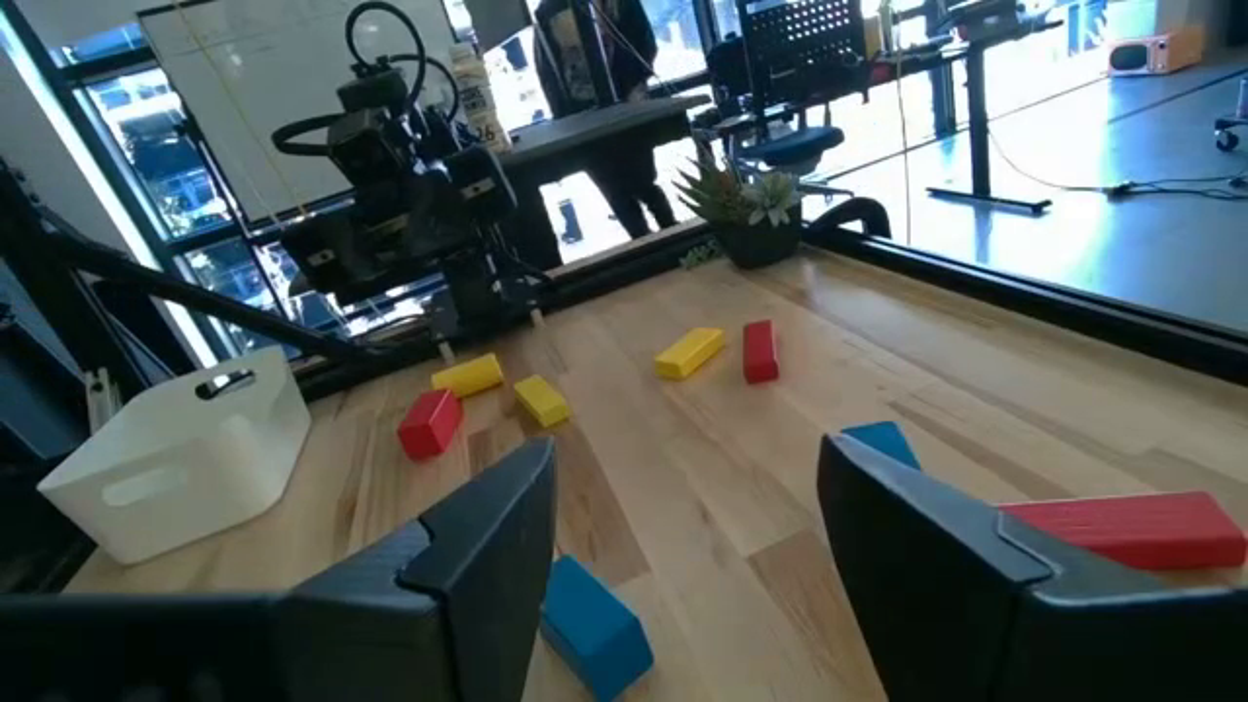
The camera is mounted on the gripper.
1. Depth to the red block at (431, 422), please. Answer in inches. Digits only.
19.6
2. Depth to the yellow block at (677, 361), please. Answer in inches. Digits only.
20.1
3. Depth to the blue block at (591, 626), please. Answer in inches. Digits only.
10.6
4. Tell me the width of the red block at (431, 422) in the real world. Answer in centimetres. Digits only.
4.1
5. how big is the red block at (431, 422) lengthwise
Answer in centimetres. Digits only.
6.6
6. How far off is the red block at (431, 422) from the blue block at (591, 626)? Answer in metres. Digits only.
0.277
